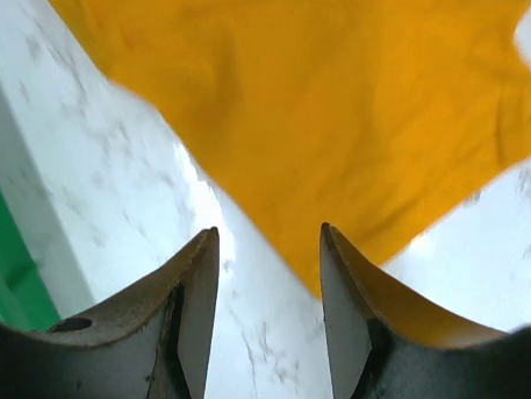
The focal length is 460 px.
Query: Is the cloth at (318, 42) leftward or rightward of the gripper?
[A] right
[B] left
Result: A
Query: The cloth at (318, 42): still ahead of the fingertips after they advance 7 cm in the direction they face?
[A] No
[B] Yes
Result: B
